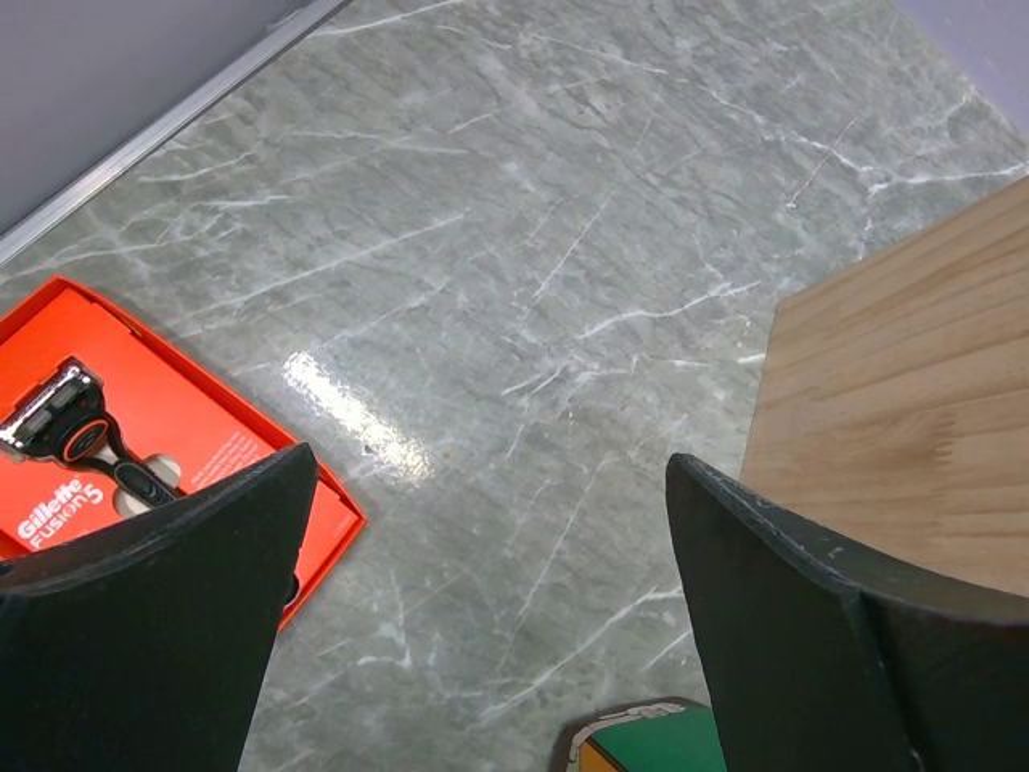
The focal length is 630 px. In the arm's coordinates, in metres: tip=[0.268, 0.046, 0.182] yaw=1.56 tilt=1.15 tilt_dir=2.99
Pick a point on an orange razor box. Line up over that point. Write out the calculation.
Orange razor box: at (116, 427)
Where the gripper would land: (395, 507)
Gap right in the image ≈ -0.123 m
Gap up in the image ≈ 0.030 m
Image right, in the arm's axes = (cos(yaw), sin(yaw)) = (cos(1.56), sin(1.56)) = (0.011, 1.000)
Image up, in the arm's axes = (-sin(yaw), cos(yaw)) = (-1.000, 0.011)
Move = gap right * image right + gap up * image up = -0.123 * (0.011, 1.000) + 0.030 * (-1.000, 0.011) = (-0.031, -0.123) m
Target = tip + move = (0.268, 0.046) + (-0.031, -0.123) = (0.237, -0.077) m
Length of the move = sqrt((-0.031)^2 + (-0.123)^2) = 0.127 m
Lined up before the move (within 0.02 m)? 0.127 >= 0.02, so no
